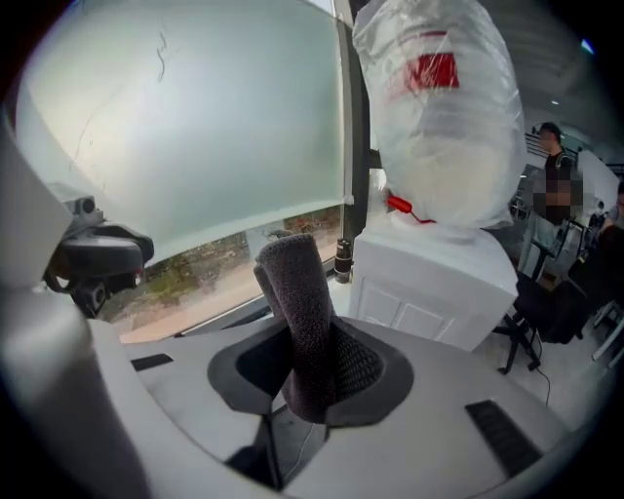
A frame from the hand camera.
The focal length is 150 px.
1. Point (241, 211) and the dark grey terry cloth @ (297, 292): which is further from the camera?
Point (241, 211)
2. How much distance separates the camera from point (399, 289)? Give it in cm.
22.6 centimetres
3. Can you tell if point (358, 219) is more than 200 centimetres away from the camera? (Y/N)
N
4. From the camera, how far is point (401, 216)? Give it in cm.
26.0 centimetres
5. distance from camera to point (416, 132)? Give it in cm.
14.9 centimetres
